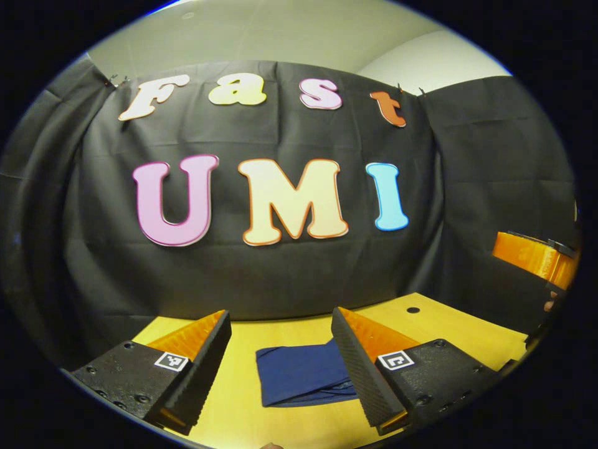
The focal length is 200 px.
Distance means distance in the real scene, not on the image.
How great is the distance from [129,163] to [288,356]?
2.758ft

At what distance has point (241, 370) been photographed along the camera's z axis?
337 mm

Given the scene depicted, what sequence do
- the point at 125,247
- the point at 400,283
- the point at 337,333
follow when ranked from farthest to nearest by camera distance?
1. the point at 400,283
2. the point at 125,247
3. the point at 337,333

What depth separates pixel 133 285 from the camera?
496 mm

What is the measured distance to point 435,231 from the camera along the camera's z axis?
78.3cm

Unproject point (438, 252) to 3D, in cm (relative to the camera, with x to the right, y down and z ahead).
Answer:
(68.9, 14.6, 79.4)

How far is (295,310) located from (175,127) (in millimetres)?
837

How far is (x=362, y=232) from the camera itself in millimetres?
666

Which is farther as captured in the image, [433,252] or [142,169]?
[433,252]

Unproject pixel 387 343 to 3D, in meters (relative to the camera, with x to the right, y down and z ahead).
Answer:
(0.049, 0.071, 0.081)

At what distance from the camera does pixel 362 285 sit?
67.7 cm

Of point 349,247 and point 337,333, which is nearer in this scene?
point 337,333

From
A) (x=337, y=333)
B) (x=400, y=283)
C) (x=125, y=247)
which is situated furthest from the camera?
(x=400, y=283)

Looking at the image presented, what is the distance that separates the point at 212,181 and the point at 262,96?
422 mm

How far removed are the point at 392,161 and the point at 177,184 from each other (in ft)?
2.60

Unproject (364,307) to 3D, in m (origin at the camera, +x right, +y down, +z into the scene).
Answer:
(0.256, 0.358, 0.676)

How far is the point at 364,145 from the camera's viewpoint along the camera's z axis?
26.88 inches

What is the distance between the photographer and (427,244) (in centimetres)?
77.0

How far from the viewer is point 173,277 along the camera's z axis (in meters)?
0.53

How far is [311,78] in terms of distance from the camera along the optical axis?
0.65 meters

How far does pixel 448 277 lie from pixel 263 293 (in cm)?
84.2

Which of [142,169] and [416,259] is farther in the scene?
[416,259]

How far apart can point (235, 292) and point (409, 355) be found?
605 mm
